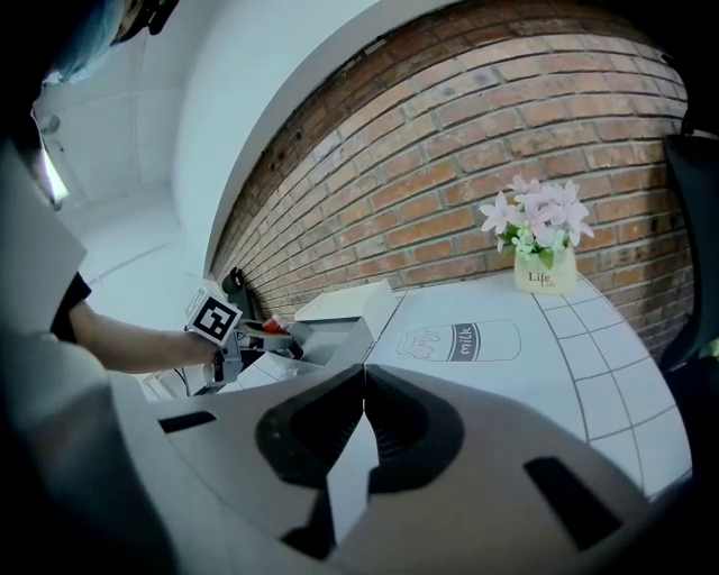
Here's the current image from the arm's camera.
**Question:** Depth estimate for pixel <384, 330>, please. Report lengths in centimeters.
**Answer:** 36.2 cm

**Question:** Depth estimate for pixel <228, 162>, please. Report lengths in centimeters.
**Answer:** 49.6 cm

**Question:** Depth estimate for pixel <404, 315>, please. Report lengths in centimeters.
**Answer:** 38.7 cm

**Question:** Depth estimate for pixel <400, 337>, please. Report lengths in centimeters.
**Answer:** 31.7 cm

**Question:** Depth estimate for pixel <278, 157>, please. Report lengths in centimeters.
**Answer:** 54.2 cm

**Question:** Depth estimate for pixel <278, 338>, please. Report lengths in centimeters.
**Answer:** 29.6 cm

